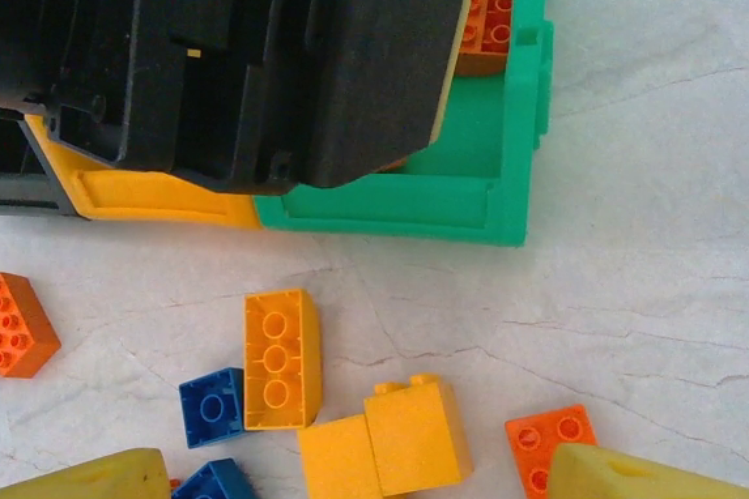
required jaw opening for the yellow brick at pixel x=416, y=429 = 3.8 centimeters
